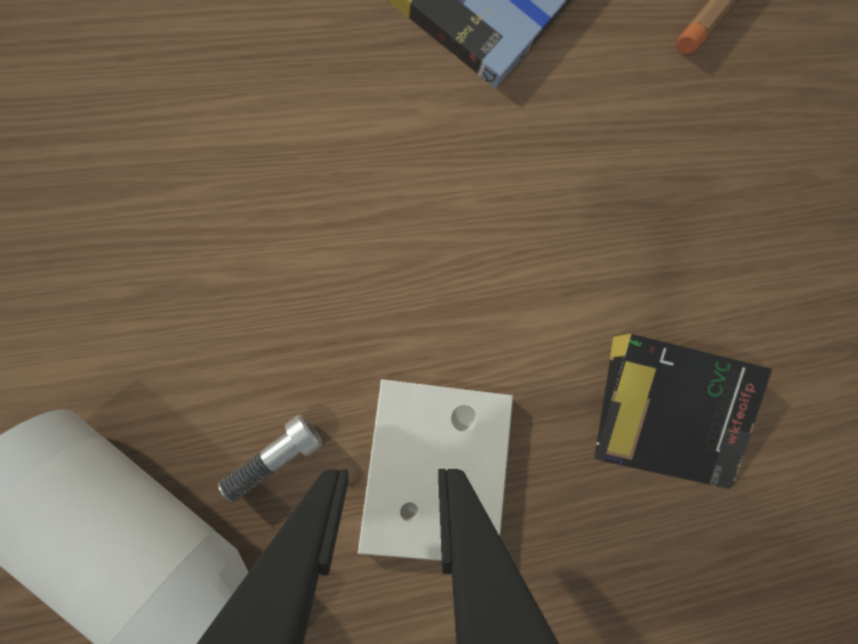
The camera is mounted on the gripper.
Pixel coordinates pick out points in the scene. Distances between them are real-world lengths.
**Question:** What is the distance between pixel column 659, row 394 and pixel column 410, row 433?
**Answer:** 0.11 m

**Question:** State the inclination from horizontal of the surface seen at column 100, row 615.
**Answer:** 14°

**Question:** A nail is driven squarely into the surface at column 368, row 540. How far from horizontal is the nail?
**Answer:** 90°

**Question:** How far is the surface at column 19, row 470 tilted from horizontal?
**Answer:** 26°

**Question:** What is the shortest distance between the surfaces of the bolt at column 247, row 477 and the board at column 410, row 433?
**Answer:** 0.02 m

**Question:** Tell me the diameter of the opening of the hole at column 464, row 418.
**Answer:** 0.01 m

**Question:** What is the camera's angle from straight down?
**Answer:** 10°

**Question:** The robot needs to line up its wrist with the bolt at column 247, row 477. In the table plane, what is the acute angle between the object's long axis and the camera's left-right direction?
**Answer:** 37°

